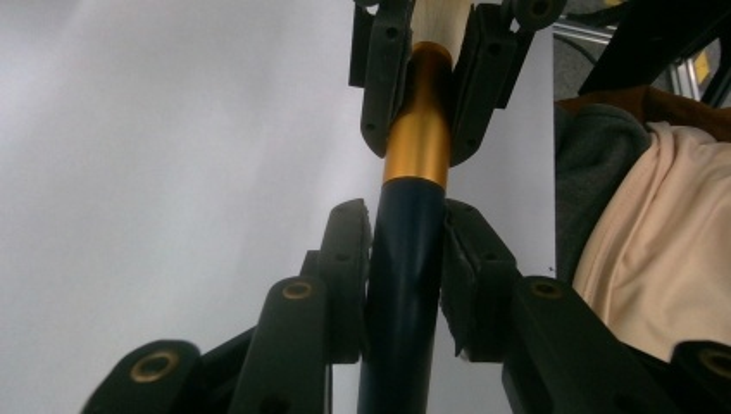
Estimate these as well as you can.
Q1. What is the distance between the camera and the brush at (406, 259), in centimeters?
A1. about 8 cm

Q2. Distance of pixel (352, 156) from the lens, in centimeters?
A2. about 19 cm

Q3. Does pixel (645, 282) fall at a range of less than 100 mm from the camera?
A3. no

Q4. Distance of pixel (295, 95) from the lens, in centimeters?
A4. about 19 cm

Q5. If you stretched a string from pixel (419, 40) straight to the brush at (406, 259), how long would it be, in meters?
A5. about 0.06 m

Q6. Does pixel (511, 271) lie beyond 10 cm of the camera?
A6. no

